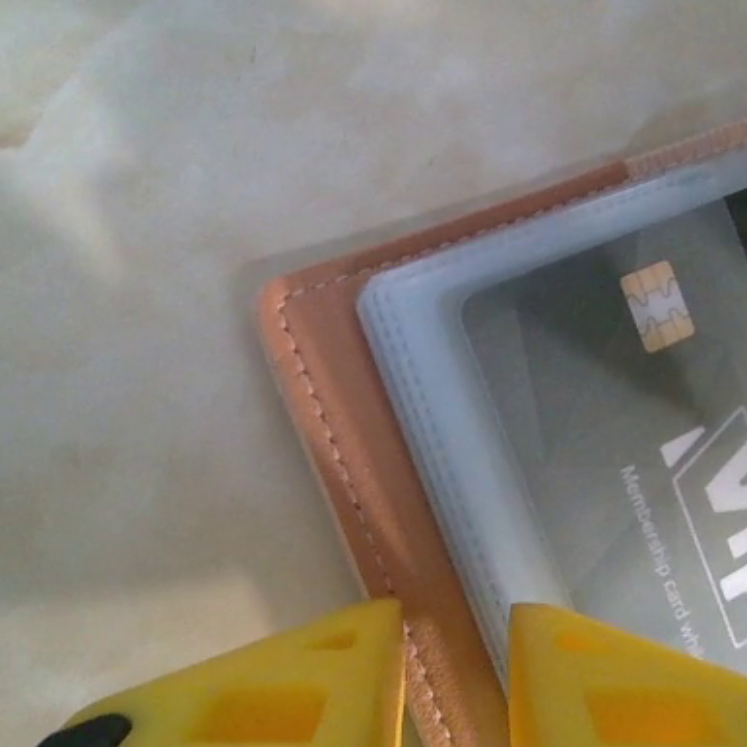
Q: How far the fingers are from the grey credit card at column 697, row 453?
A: 41 millimeters
